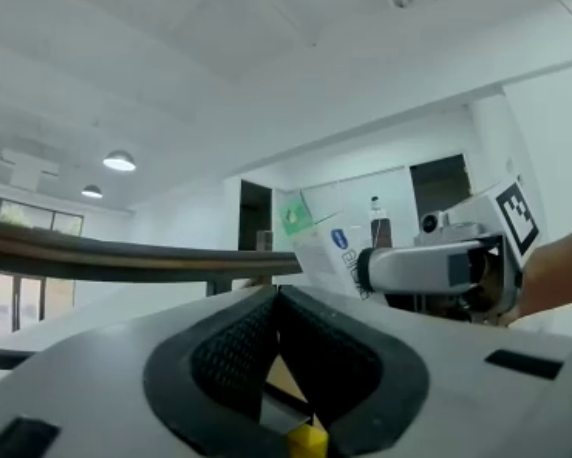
Q: I'd like the distance from the camera to pixel (407, 116). (Unit: cm)
A: 205 cm
Q: Tell me the distance between the camera and pixel (78, 78). (Unit: cm)
A: 261 cm
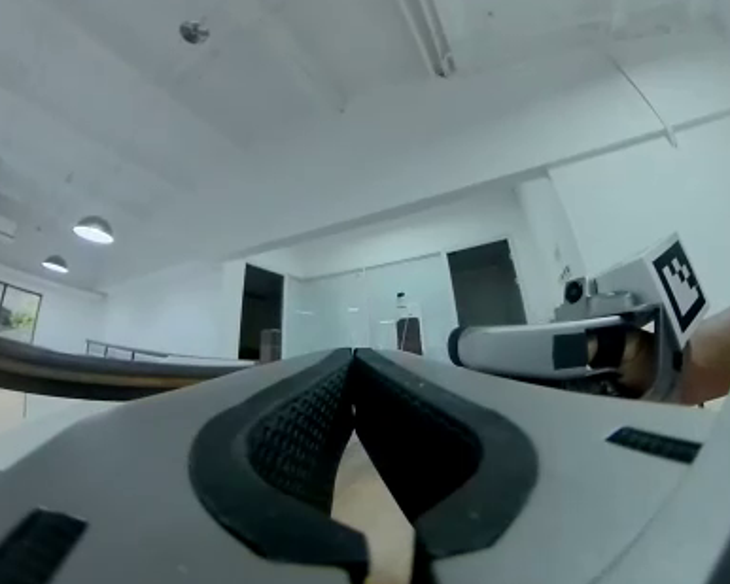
Q: I'd like the distance from the camera to pixel (337, 318). (Unit: cm)
A: 497 cm
Q: Tell me the distance between the camera and pixel (201, 350). (Unit: cm)
A: 391 cm
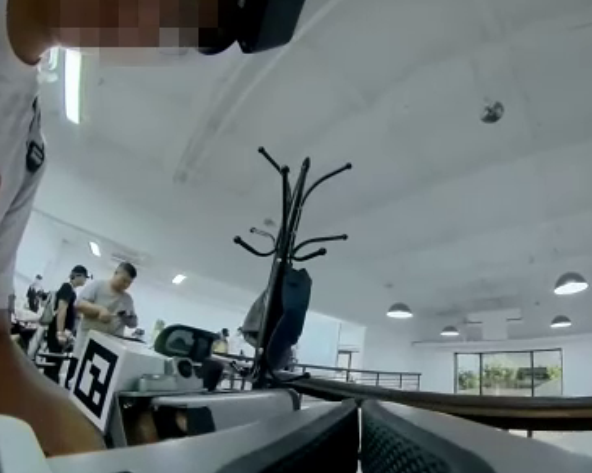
Q: I'd like the distance from the camera to pixel (218, 164). (Unit: cm)
A: 391 cm
Q: Tell me the distance between the camera and pixel (534, 283). (Unit: cm)
A: 419 cm
